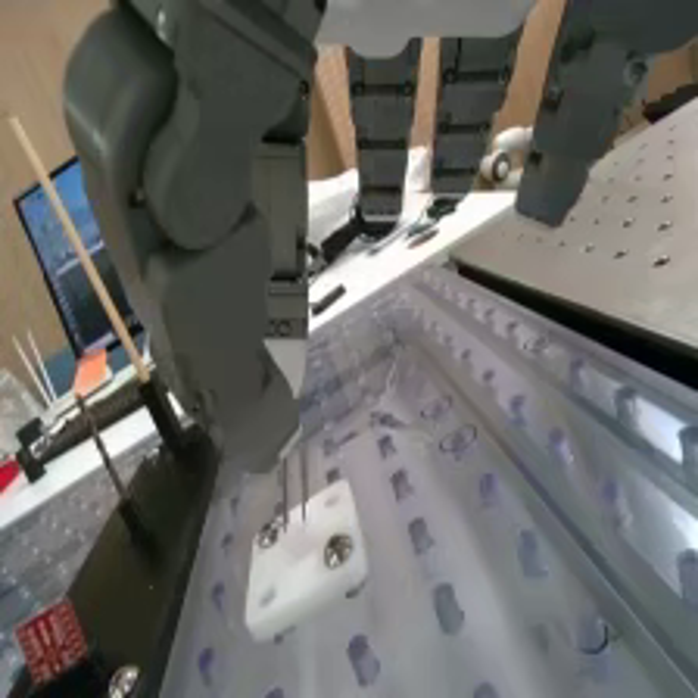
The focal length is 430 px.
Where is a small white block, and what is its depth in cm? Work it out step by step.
Location: (306, 559)
Opposite edges: (248, 594), (359, 526)
Span in pixels = sqrt((359 - 248)**2 + (594 - 526)**2) = 130 px
Real span ~ 4.0 cm
Distance from the camera = focal length * real span / span in pixels = 430 * 4.0 / 130 = 13.2 cm
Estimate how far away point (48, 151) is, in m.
2.444
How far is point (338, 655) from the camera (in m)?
0.114
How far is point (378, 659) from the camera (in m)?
0.108
